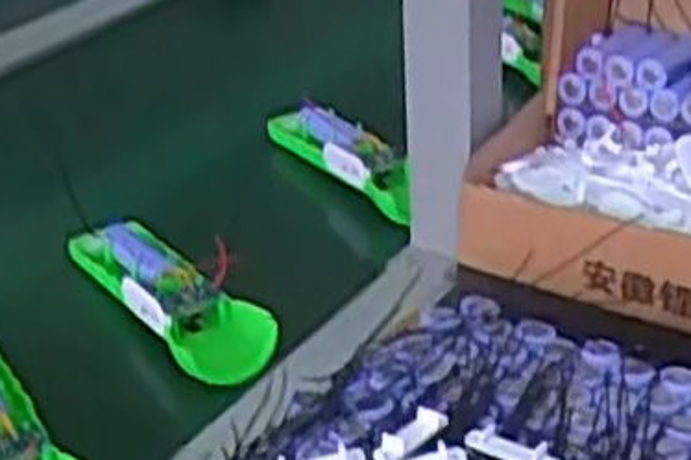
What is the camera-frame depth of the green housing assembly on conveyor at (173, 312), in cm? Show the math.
Opposite edges: (72, 236), (266, 367)
Real size parallel to the image plane ~ 12.9 cm
Apparent size = sqrt((266 - 72)**2 + (367 - 236)**2) = 234 px
Focal length ~ 1330 px
Depth = focal length * real size / apparent size = 1330 * 12.9 / 234 = 73.3 cm
